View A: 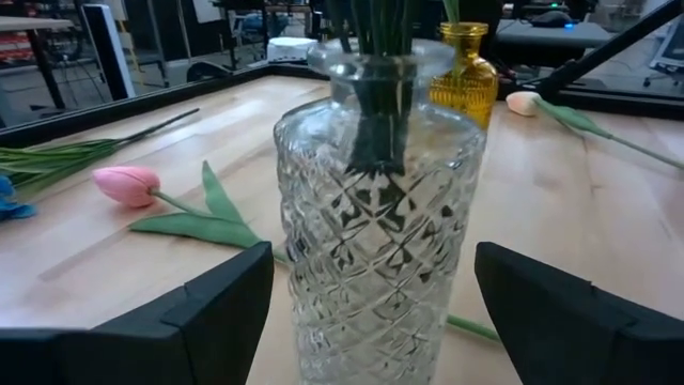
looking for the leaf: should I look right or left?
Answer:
left
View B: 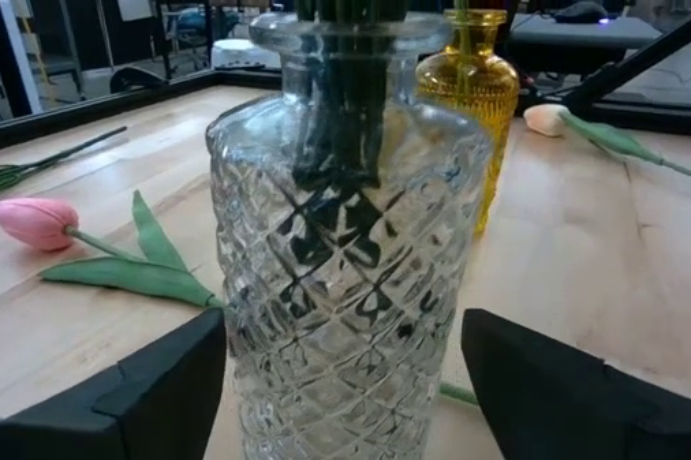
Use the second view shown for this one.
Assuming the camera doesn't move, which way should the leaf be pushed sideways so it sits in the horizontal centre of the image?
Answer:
right
